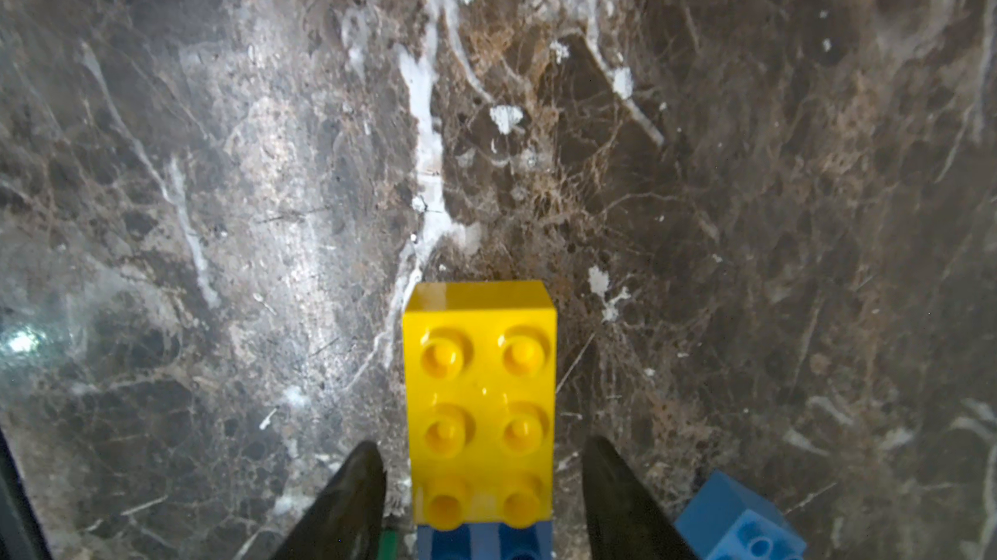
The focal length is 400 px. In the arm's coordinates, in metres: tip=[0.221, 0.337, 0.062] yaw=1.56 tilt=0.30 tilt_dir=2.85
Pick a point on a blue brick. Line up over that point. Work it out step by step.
Blue brick: pixel (481, 556)
Spot straight below the gripper: (484, 463)
Error right in the picture ≈ -0.001 m
Error up in the picture ≈ -0.015 m
Picture right, in the arm's axes = (cos(yaw), sin(yaw)) = (cos(1.56), sin(1.56)) = (0.011, 1.000)
Picture up, in the arm's axes = (-sin(yaw), cos(yaw)) = (-1.000, 0.011)
Move = error right * picture right + error up * picture up = -0.001 * (0.011, 1.000) + (-0.015) * (-1.000, 0.011) = (0.015, -0.001) m
Target = tip + move = (0.221, 0.337) + (0.015, -0.001) = (0.236, 0.336) m
Distance to move = sqrt(0.015^2 + (-0.001)^2) = 0.015 m
Already lined up (within 0.02 m)? 0.015 < 0.02, so yes
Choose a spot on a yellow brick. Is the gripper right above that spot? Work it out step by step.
Yellow brick: pixel (478, 330)
Spot straight below the gripper: (484, 463)
Error right in the picture ≈ -0.002 m
Error up in the picture ≈ 0.035 m
Picture right, in the arm's axes = (cos(yaw), sin(yaw)) = (cos(1.56), sin(1.56)) = (0.011, 1.000)
Picture up, in the arm's axes = (-sin(yaw), cos(yaw)) = (-1.000, 0.011)
Move = error right * picture right + error up * picture up = -0.002 * (0.011, 1.000) + 0.035 * (-1.000, 0.011) = (-0.035, -0.002) m
Target = tip + move = (0.221, 0.337) + (-0.035, -0.002) = (0.186, 0.335) m
Distance to move = sqrt((-0.035)^2 + (-0.002)^2) = 0.035 m
Lined up (within 0.02 m)? 0.035 >= 0.02, so no
